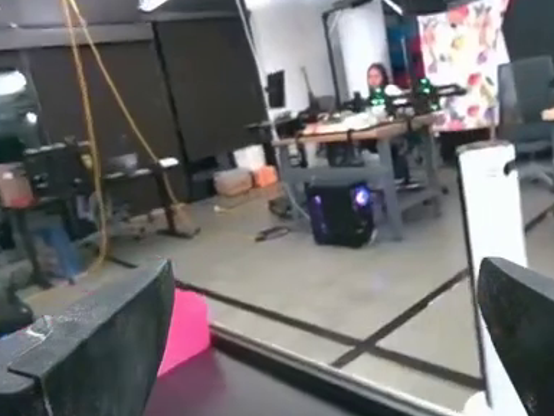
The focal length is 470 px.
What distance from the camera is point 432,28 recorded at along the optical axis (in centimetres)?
500.1

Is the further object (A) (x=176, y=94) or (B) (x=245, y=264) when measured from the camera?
(A) (x=176, y=94)

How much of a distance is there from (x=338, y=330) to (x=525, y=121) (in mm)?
2943

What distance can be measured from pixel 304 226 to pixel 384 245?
1.02 m

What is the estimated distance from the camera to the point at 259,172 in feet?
20.02

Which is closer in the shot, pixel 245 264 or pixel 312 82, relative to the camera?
pixel 245 264

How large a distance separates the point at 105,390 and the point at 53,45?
5397 mm

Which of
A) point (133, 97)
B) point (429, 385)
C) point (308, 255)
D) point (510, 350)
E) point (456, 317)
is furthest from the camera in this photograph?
point (133, 97)

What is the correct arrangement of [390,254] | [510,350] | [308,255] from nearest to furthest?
[510,350] → [390,254] → [308,255]

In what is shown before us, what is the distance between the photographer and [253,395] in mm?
535

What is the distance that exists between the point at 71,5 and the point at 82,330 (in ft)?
17.71

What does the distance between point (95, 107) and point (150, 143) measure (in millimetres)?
670

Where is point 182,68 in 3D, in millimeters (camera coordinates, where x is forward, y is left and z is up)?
(5403, 1083, 1600)

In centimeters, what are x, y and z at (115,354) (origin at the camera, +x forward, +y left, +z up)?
(8.0, 2.7, -2.5)

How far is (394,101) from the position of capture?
3.53m

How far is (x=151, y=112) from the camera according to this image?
5242mm

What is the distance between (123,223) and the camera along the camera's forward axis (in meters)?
4.96

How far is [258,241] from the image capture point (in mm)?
4222

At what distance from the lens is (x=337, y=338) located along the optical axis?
7.480 ft

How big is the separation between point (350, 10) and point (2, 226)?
408.7 centimetres

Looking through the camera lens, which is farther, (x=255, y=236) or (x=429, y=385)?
(x=255, y=236)

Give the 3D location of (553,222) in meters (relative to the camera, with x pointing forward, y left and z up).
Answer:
(3.112, -1.880, -0.098)

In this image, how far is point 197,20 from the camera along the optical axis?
5460mm
